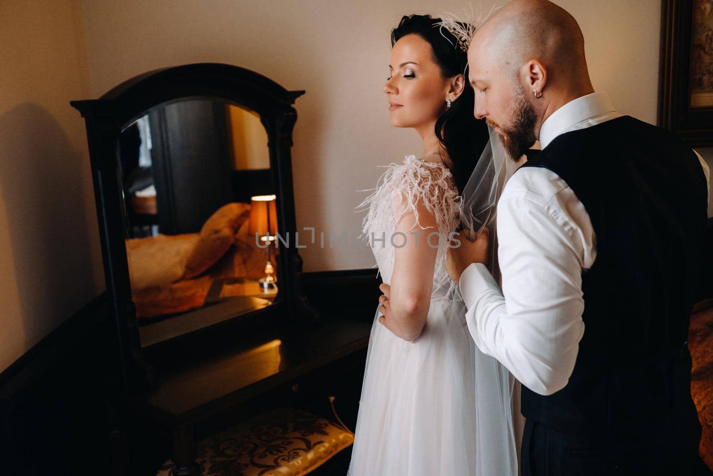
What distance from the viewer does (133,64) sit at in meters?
1.91

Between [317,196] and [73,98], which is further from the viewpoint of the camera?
[317,196]

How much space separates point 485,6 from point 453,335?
1635 millimetres

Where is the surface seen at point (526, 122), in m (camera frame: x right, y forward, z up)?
(0.35, 1.03, 0.24)

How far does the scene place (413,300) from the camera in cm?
119

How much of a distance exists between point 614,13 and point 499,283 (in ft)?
5.57

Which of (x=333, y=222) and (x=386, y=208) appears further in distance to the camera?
(x=333, y=222)

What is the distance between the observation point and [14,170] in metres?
1.43

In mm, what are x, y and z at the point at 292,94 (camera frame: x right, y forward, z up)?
(-238, 1882, 532)

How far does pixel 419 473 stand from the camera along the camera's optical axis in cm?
129

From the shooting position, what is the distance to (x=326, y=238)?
235 centimetres

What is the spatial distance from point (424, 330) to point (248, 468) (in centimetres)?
84

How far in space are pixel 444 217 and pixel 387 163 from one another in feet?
3.77

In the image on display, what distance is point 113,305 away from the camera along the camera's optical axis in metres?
1.50

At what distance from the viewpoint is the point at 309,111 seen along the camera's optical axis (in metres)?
2.22

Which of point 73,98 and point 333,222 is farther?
point 333,222

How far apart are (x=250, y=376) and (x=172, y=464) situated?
47cm

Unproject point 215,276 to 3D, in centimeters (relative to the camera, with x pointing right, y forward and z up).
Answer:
(-52, 187, -14)

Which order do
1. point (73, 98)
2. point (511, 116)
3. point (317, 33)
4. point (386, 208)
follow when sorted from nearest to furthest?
1. point (511, 116)
2. point (386, 208)
3. point (73, 98)
4. point (317, 33)

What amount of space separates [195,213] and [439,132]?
0.95 meters

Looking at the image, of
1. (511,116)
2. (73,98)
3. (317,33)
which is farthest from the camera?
(317,33)

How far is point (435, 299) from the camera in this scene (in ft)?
4.57

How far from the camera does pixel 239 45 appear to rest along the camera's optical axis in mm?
2055
